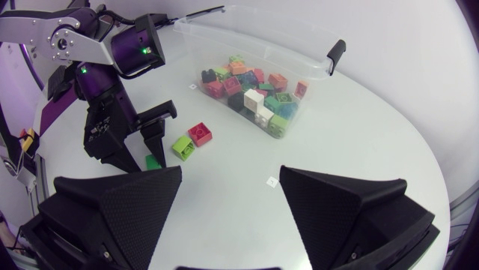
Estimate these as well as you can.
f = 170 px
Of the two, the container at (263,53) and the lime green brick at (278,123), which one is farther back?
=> lime green brick
